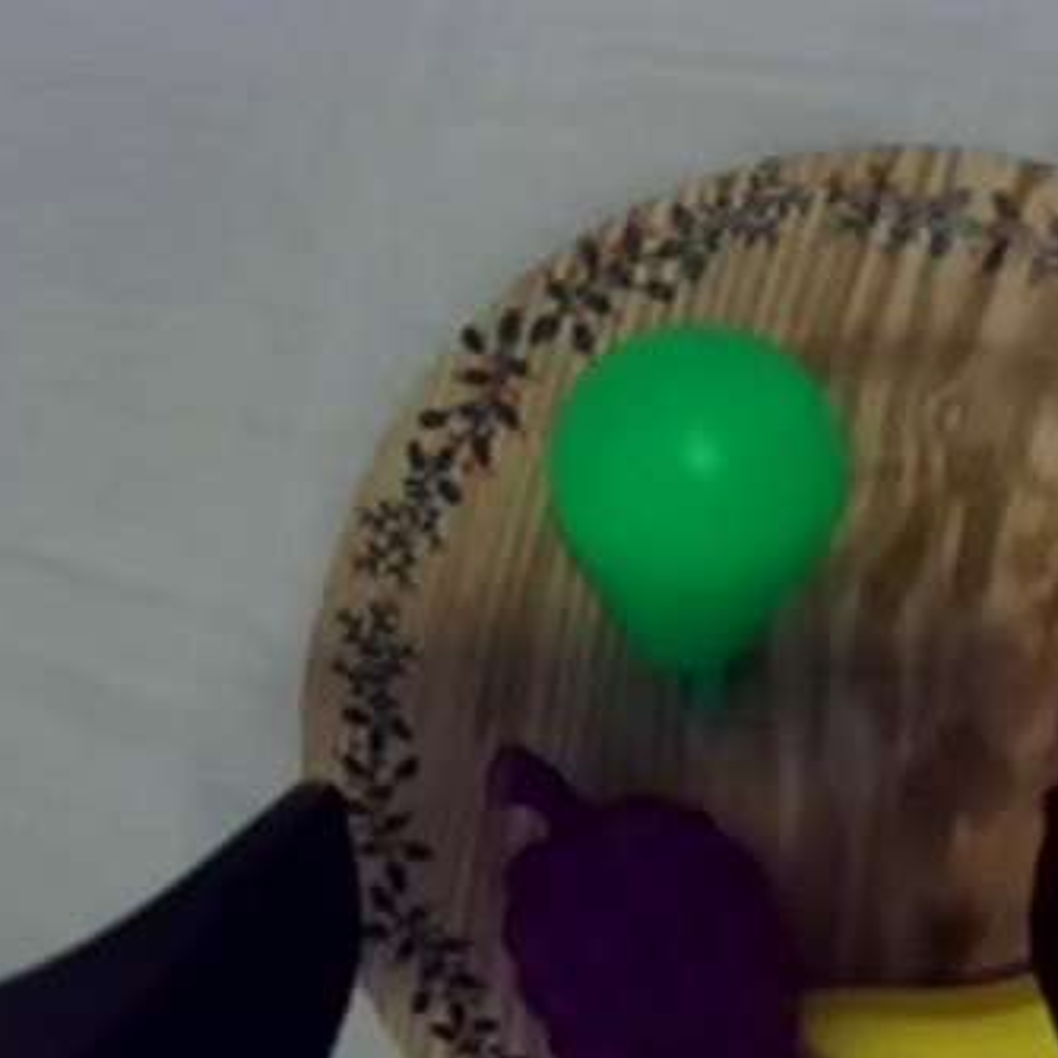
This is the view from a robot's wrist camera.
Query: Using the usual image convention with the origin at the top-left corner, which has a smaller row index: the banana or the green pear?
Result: The green pear.
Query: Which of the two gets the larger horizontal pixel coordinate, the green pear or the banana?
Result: The banana.
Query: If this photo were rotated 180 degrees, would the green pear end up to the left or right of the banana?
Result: Right.
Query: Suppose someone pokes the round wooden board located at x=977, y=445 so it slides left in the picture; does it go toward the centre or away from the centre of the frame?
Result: Toward the centre.
